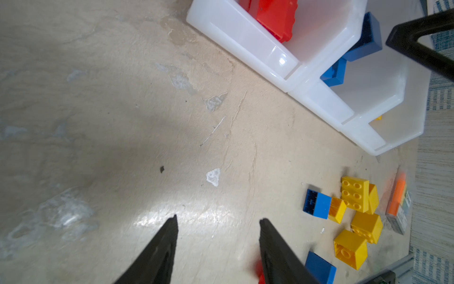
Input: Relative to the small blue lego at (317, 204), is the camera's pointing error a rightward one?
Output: no
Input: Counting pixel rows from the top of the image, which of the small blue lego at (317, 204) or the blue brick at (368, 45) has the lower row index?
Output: the blue brick
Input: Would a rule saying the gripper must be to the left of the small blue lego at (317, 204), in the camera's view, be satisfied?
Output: yes
